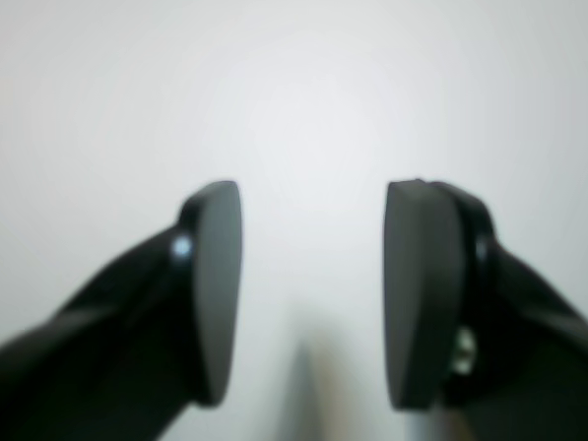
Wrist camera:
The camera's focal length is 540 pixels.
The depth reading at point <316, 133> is 17.7 cm.
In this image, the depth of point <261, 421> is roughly 16.3 cm.
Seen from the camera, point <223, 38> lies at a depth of 19.0 cm.
